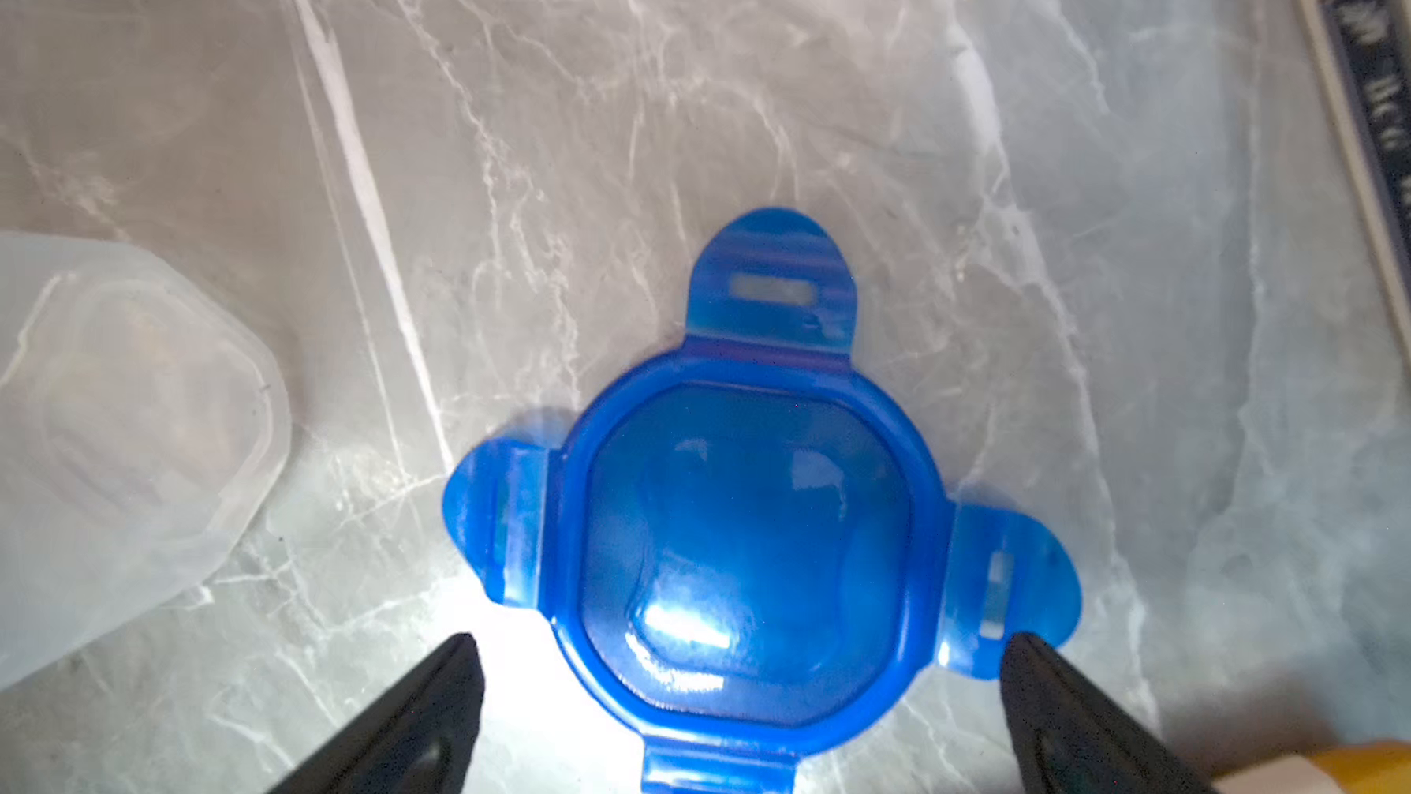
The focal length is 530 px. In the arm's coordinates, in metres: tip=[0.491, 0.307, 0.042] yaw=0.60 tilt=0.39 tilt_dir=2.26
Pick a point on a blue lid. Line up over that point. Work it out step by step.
Blue lid: at (750, 546)
Where the gripper would land: (747, 603)
Gap right in the picture ≈ 0.001 m
Gap up in the picture ≈ 0.012 m
Picture right, in the arm's axes = (cos(yaw), sin(yaw)) = (cos(0.60), sin(0.60)) = (0.825, 0.565)
Picture up, in the arm's axes = (-sin(yaw), cos(yaw)) = (-0.565, 0.825)
Move = gap right × picture right + gap up × picture up = 0.001 × (0.825, 0.565) + 0.012 × (-0.565, 0.825) = (-0.006, 0.010) m
Target = tip + move = (0.491, 0.307) + (-0.006, 0.010) = (0.485, 0.317) m
Length of the move = √((-0.006)² + 0.010²) = 0.012 m
Already lined up (within 0.02 m)? 0.012 < 0.02, so yes
